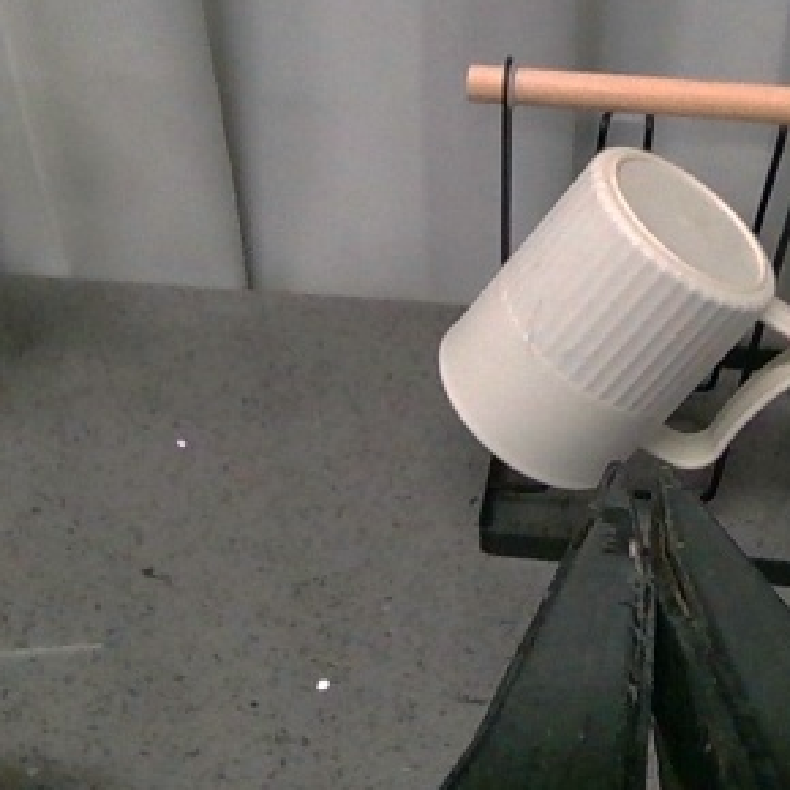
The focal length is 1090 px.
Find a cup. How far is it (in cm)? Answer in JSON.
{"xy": [641, 276], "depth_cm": 33.3}
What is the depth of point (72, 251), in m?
0.576
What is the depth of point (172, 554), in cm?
42.7
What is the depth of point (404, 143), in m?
0.524
